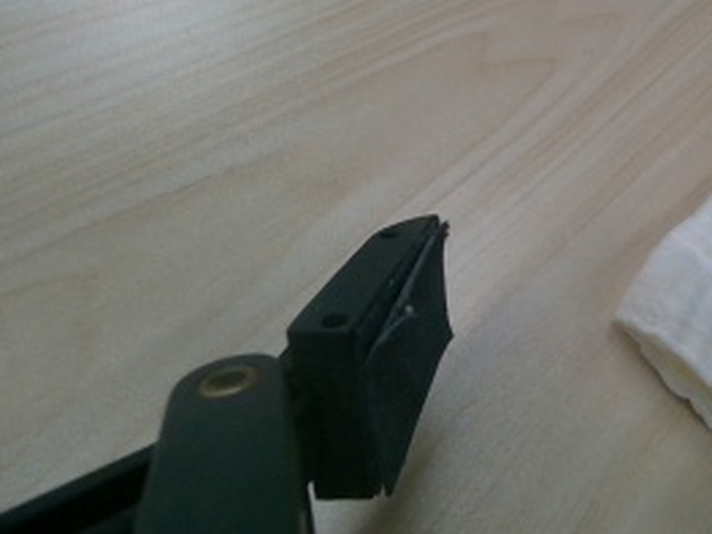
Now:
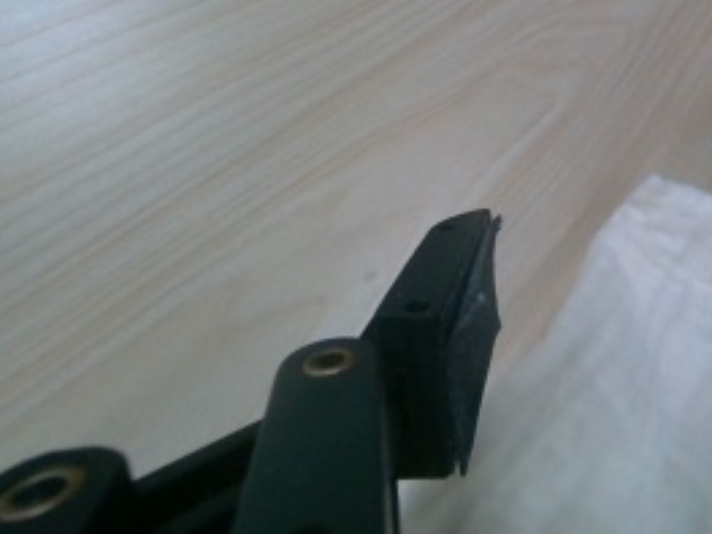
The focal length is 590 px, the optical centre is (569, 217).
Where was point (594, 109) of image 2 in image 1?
out of view
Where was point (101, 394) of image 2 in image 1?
[396, 83]
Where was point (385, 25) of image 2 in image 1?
out of view
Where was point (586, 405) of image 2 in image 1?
out of view
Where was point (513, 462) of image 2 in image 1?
[710, 193]
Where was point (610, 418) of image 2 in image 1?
out of view
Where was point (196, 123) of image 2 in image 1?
out of view
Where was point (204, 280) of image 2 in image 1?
[461, 27]
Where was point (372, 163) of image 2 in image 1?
out of view
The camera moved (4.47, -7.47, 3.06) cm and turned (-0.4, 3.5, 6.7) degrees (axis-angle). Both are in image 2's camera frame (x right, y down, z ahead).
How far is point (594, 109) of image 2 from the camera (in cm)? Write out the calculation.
In image 1: out of view, so can't triangulate
Depth by eye ≈ 23.2 cm
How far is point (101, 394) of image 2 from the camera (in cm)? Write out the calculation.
In image 1: (396, 83)
Lens distortion: small
With the camera's turn undone = (396, 83) rotated by (0.4, -3.5, -6.7) degrees = (341, 100)
Parallax in y = 100 - 394 = -294 px
Pixels from centre = 100 - 217 = -117 px
Depth = (focal length * move down - pixels from centre * move ahead) / parallax = (590 * (-7.47) - (-117) * 3.06) / (-294) = (-4407.3 - (-358.02)) / (-294) = -4049.28 / (-294) = 13.8 cm
